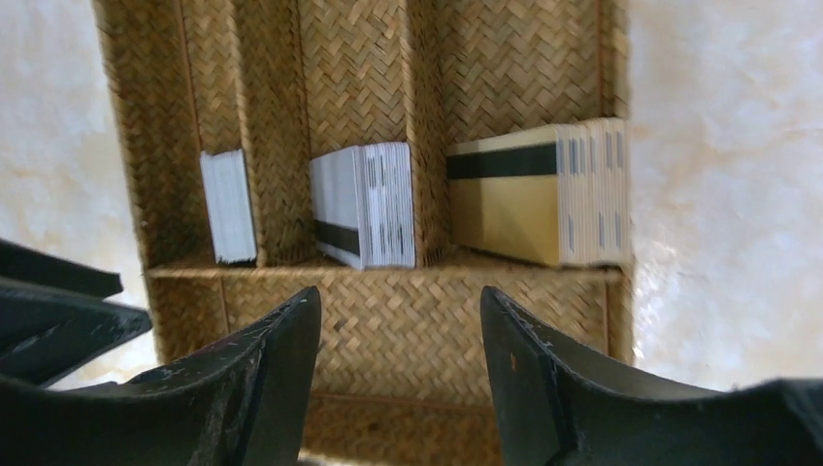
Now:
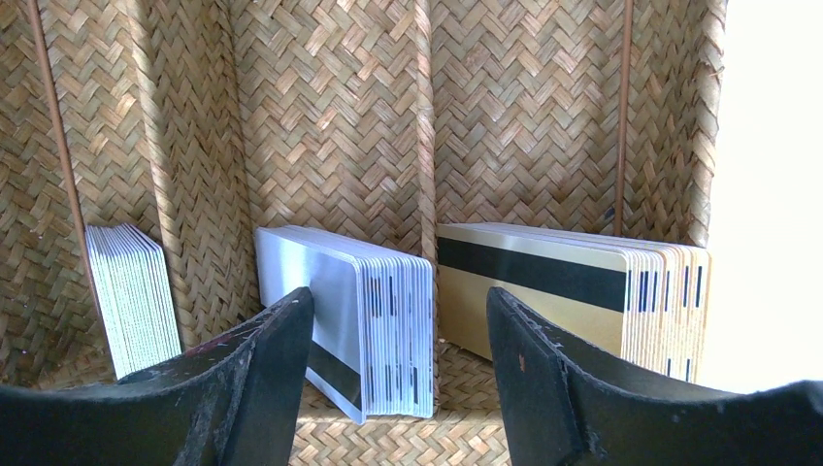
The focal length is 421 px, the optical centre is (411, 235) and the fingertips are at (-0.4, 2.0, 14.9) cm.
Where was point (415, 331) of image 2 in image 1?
[399, 196]
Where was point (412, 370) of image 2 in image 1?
[398, 226]
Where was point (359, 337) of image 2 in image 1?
[359, 202]
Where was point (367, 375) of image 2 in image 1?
[366, 232]
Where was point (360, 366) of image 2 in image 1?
[361, 224]
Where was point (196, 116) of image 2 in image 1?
[269, 68]
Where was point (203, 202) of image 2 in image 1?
[272, 128]
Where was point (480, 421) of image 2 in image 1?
[454, 272]
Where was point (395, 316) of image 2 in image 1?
[385, 186]
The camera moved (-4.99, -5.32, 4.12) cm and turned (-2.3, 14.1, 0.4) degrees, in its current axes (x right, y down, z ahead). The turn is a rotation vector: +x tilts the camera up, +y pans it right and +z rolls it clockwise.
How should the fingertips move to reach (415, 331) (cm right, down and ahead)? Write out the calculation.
In image 1: (399, 196)
Lens distortion: small
Without the rotation = (399, 196) rotated by (2.3, -14.1, -0.4) degrees = (292, 177)
Shift in y = 177 - 331 = -154 px
Pixels from centre = 177 - 235 = -58 px
Depth = (focal length × move down - pixels from centre × move ahead) / shift = (421 × (-5.32) - (-58) × 4.12) / (-154) = (-2239.72 - (-238.96)) / (-154) = -2000.76 / (-154) = 13.0 cm
Right of the camera = (x - centre x) × depth / focal length = (415 - 411) × 13.0 / 421 = 0.1 cm
Down from the camera = (y - centre y) × depth / focal length = (331 - 235) × 13.0 / 421 = 3.0 cm
Offset = (right, down, depth) - fingertips = (0.1, 3.0, 13.0) - (-0.4, 2.0, 14.9) = (0.5, 1.0, -1.9) cm
Between the fingers? yes
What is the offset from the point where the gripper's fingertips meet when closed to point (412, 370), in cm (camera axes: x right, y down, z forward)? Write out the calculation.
In image 1: (398, 226)
Lens distortion: small
Without the rotation = (398, 226) rotated by (2.3, -14.1, -0.4) degrees = (291, 209)
Shift in y = 209 - 370 = -161 px
Pixels from centre = 209 - 235 = -26 px
Depth = (focal length × move down - pixels from centre × move ahead) / shift = (421 × (-5.32) - (-26) × 4.12) / (-161) = (-2239.72 - (-107.12)) / (-161) = -2132.6 / (-161) = 13.2 cm
Right of the camera = (x - centre x) × depth / focal length = (412 - 411) × 13.2 / 421 = 0.0 cm
Down from the camera = (y - centre y) × depth / focal length = (370 - 235) × 13.2 / 421 = 4.2 cm
Offset = (right, down, depth) - fingertips = (0.0, 4.2, 13.2) - (-0.4, 2.0, 14.9) = (0.4, 2.2, -1.7) cm
Between the fingers? maybe
